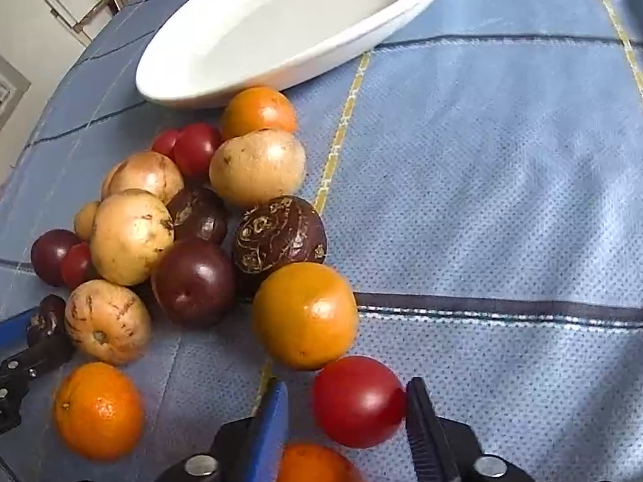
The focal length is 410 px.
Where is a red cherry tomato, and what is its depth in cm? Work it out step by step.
Pixel: (357, 398)
Edge pixels: (359, 356), (359, 447)
Size in pixels = 447 − 356 = 91 px
Actual size ≈ 2.8 cm
Distance from the camera = focal length × actual size ÷ size in pixels = 410 × 2.8 ÷ 91 = 12.6 cm
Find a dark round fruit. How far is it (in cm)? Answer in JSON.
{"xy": [193, 280], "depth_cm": 15.2}
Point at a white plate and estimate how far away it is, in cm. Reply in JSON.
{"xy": [317, 0], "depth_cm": 25.7}
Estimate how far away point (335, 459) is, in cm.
11.6
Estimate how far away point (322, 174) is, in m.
0.189
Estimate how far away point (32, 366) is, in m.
0.175
